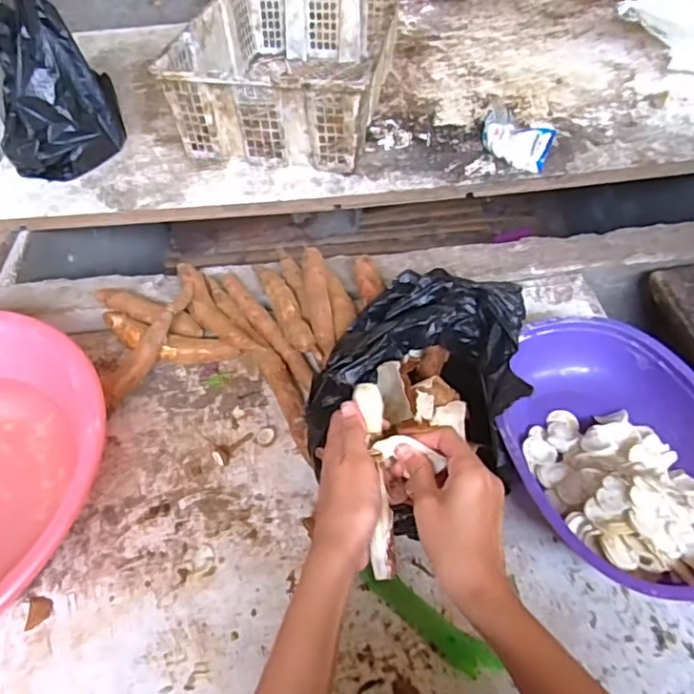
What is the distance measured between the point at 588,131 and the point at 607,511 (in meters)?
0.714

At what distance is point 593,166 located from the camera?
94.4 cm

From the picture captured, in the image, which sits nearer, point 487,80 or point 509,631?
point 509,631

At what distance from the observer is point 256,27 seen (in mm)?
1197

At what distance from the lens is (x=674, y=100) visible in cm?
104.2

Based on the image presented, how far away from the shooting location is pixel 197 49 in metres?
0.967

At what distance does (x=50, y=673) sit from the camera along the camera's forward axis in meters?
0.518

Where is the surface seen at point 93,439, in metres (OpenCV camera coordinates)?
(-0.245, 0.089, 0.548)

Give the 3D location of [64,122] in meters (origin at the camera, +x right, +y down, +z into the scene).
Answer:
(-0.457, -0.363, 0.897)

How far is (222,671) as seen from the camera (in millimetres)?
519

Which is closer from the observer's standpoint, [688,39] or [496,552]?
[496,552]

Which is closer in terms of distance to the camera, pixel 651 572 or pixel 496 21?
pixel 651 572

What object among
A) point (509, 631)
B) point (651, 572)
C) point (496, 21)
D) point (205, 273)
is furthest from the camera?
point (496, 21)

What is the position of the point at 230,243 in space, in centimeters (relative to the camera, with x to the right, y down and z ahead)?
(-34.8, -30.8, 168.8)

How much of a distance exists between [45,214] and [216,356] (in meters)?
0.407

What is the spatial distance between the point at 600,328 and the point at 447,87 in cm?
66.8

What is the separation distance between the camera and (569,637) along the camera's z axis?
0.540 meters

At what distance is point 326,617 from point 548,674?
0.129m

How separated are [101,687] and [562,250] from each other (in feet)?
2.531

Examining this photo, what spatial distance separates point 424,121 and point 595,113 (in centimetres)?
29.1

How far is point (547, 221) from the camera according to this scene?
1.765 metres

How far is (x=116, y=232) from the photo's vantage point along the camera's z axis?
1.319 m

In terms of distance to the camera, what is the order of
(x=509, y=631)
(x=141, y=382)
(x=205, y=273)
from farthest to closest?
(x=205, y=273) > (x=141, y=382) > (x=509, y=631)
